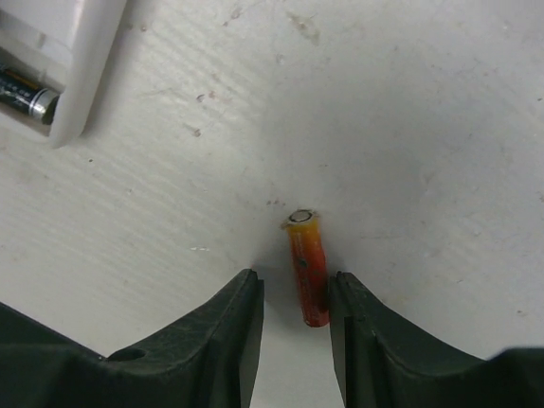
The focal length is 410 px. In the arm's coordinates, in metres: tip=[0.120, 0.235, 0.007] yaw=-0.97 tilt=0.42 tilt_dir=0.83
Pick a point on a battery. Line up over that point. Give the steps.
Battery: pixel (301, 226)
Going straight down, the gripper lands at: (294, 276)
Offset right in the image ≈ 0.003 m
Offset up in the image ≈ 0.022 m
Image right, in the arm's axes = (cos(yaw), sin(yaw)) = (cos(-0.97), sin(-0.97)) = (0.565, -0.825)
Image up, in the arm's axes = (-sin(yaw), cos(yaw)) = (0.825, 0.565)
Move = offset right × image right + offset up × image up = 0.003 × (0.565, -0.825) + 0.022 × (0.825, 0.565) = (0.020, 0.010) m
New position = tip + move = (0.120, 0.235) + (0.020, 0.010) = (0.140, 0.245) m
Length of the move = √(0.020² + 0.010²) = 0.022 m
Lined up before the move (within 0.02 m)? 0.022 ≥ 0.02, so no
